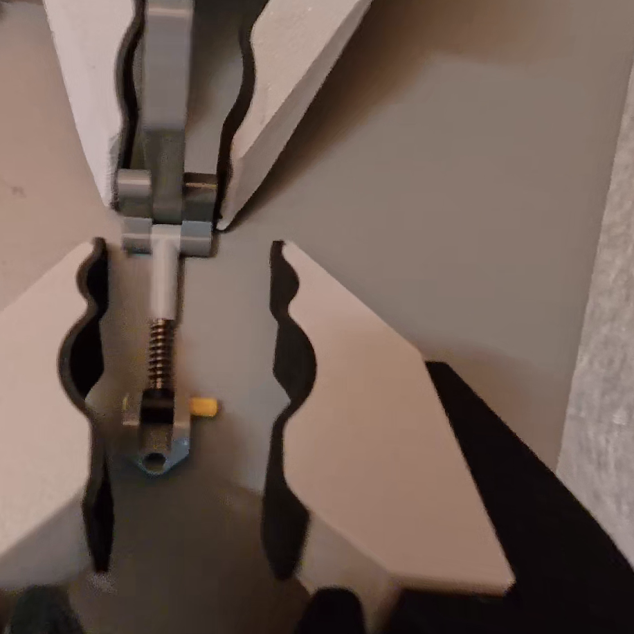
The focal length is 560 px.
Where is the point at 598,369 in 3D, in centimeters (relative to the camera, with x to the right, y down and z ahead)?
(10.0, 2.0, 24.2)

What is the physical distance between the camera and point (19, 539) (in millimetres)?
60

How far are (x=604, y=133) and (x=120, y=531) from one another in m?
0.176

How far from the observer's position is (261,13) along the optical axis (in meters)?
0.118

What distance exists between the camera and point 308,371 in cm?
9.9

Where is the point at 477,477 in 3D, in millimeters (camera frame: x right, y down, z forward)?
(20, 22, 82)

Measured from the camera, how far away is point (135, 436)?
0.449 feet

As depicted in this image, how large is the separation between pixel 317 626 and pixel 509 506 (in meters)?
0.031

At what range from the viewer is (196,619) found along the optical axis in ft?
0.435

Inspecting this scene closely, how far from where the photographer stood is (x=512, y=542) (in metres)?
0.074

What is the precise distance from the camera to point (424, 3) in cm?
18.2

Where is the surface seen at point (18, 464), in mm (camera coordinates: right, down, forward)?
(-41, 20, 69)

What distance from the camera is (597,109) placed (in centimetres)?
18.6

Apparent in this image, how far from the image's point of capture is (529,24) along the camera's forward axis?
0.188m
